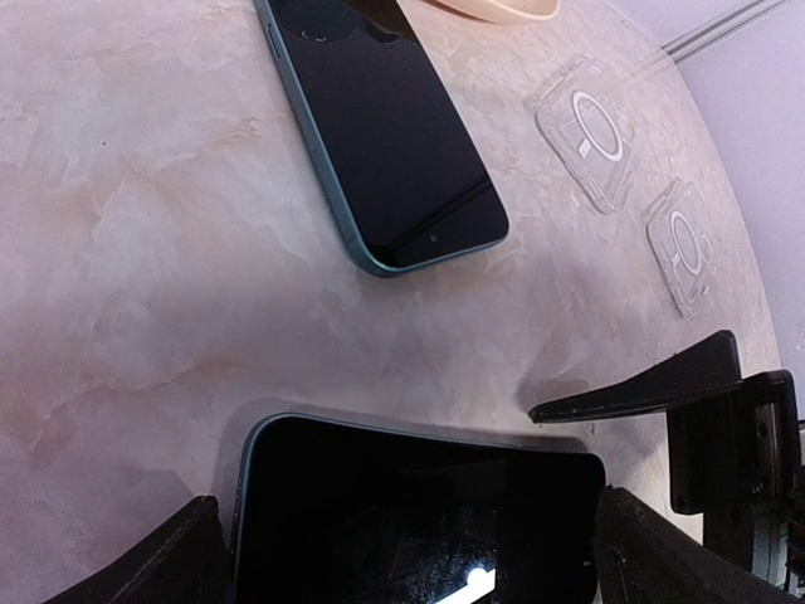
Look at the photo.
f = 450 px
For a straight-on approach to the phone @ (x=411, y=195), shift the end effector 0.2 cm right and 5.5 cm up.
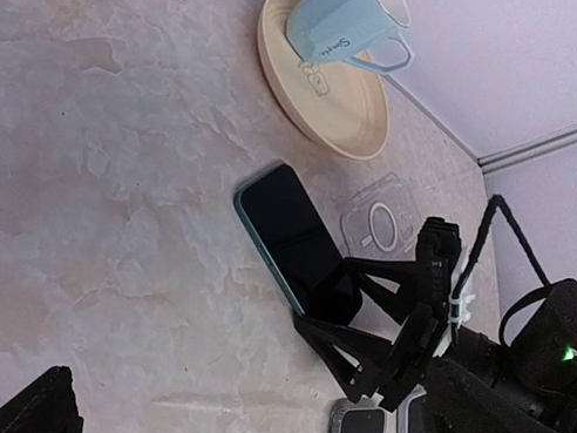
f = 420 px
For a straight-on approach to the pale blue mug, shift the end effector 9.9 cm right and 8.0 cm up.
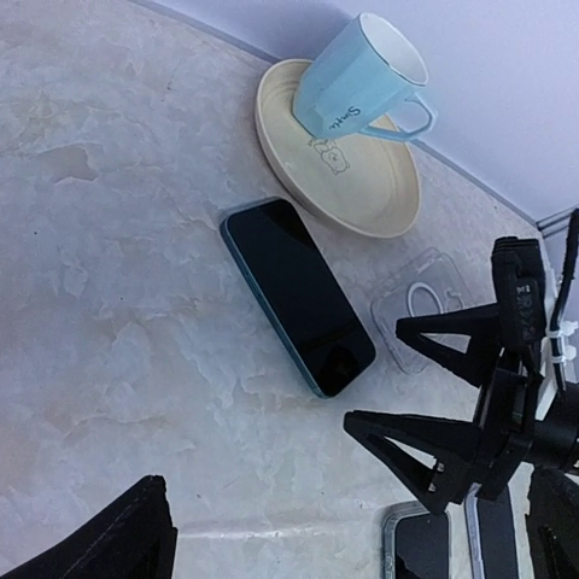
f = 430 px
For a straight-on approach to the pale blue mug, shift the end effector 2.1 cm right and 10.9 cm up.
